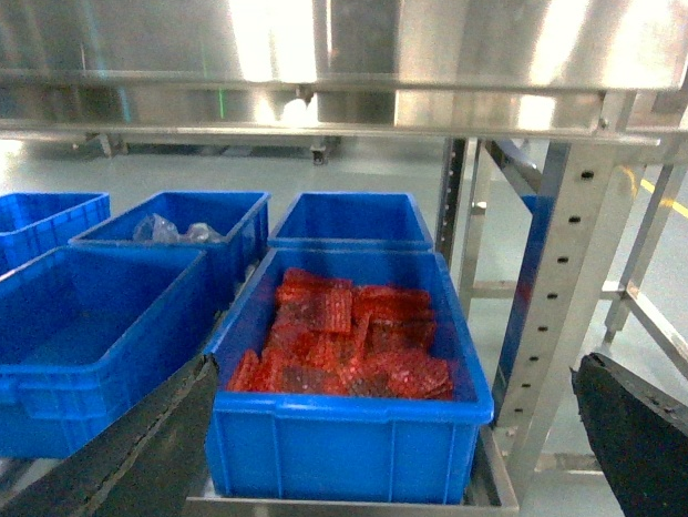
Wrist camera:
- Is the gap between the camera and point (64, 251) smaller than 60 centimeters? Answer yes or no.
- No.
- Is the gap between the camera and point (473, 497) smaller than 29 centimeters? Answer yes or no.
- No.
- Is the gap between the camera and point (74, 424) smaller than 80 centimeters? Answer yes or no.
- Yes.
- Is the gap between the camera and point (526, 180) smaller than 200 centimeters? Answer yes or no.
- Yes.
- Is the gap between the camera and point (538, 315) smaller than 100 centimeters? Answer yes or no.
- Yes.
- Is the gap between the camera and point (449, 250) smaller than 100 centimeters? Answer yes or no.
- No.
